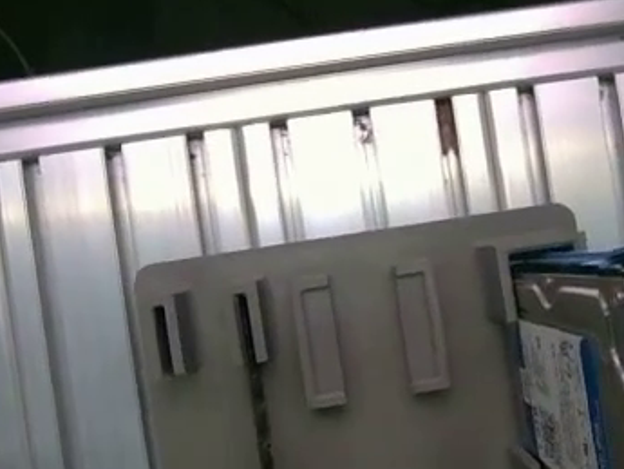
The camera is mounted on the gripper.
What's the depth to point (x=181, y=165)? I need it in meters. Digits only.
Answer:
0.345
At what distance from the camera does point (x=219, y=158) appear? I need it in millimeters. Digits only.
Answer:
345
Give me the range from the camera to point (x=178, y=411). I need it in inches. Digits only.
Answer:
13.2
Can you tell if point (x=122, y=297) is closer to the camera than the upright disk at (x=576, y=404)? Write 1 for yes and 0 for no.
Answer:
0
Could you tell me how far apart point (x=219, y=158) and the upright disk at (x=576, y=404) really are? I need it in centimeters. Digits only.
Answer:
19.6
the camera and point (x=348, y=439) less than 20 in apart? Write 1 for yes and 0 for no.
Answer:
1
